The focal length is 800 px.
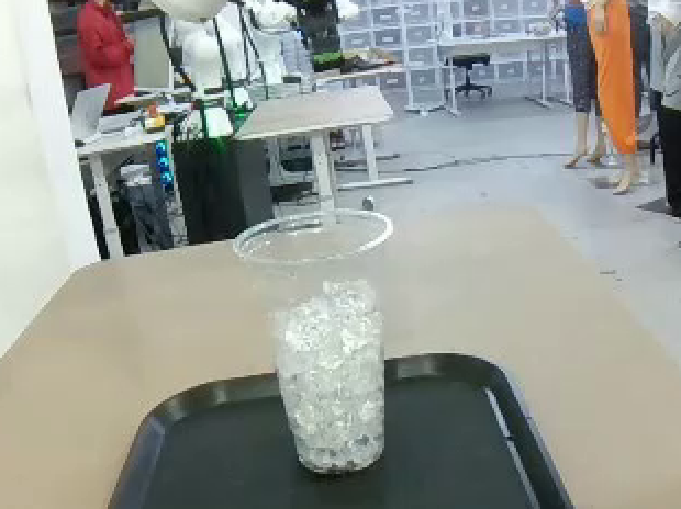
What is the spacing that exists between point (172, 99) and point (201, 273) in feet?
9.428

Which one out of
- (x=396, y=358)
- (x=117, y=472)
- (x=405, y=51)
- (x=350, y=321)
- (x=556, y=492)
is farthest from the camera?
(x=405, y=51)

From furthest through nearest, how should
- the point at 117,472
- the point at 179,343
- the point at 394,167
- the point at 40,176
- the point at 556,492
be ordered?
the point at 394,167 → the point at 40,176 → the point at 179,343 → the point at 117,472 → the point at 556,492

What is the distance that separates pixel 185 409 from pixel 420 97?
5635mm

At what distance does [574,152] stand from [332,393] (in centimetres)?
493.4

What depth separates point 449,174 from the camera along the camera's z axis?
5.055 m

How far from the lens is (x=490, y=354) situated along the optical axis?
1.942 feet

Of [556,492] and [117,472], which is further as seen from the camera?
[117,472]

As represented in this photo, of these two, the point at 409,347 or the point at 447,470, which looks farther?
the point at 409,347

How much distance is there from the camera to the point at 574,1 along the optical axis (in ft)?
16.219

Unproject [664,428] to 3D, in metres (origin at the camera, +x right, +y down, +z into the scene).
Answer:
(0.197, 0.103, 0.451)

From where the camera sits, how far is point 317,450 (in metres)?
0.459

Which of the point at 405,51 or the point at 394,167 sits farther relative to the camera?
the point at 405,51

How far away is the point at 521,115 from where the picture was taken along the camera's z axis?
20.149 feet

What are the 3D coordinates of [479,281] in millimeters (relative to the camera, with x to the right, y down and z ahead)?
(132, 25, 753)

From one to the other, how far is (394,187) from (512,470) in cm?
442.2

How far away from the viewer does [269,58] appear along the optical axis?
437.3 cm

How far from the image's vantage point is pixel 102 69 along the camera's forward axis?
427.0 cm

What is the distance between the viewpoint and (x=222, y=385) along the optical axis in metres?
0.575

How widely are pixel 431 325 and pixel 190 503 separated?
0.282m

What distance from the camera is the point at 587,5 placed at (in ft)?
14.513

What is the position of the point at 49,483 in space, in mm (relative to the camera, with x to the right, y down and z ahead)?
(-197, 153, 501)

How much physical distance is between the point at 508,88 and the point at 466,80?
13.51 inches
